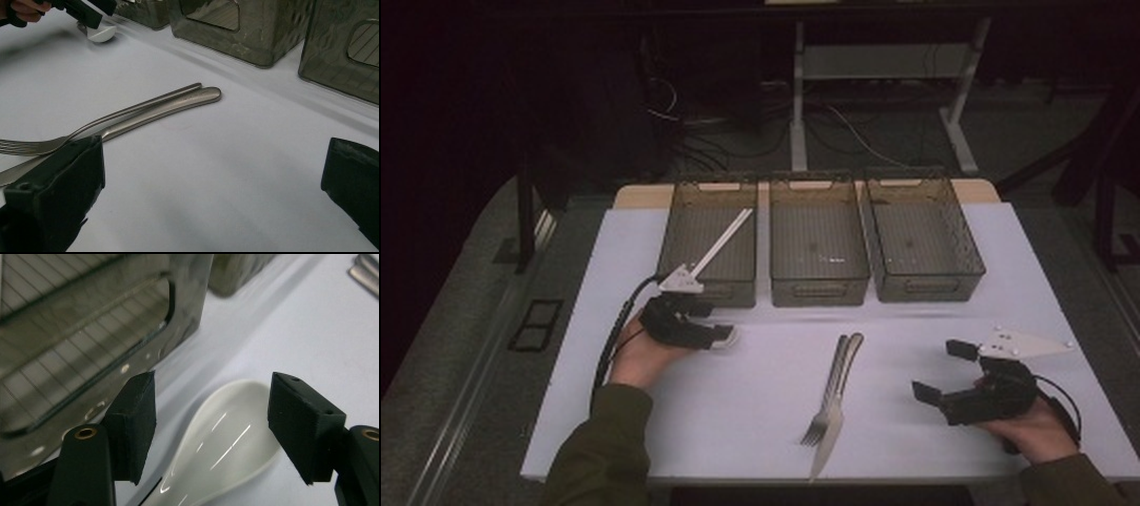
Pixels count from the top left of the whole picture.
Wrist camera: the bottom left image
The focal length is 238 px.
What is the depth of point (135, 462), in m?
0.07
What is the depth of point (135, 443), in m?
0.07
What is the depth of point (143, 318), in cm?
15.9
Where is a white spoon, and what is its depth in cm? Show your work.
Position in the image: (223, 437)
Opposite edges: (184, 433), (256, 475)
Span in pixels = √((256 − 184)² + (475 − 433)²) = 83 px
Physical span ≈ 4.2 cm
Depth = focal length × physical span ÷ span in pixels = 238 × 4.2 ÷ 83 = 12.0 cm
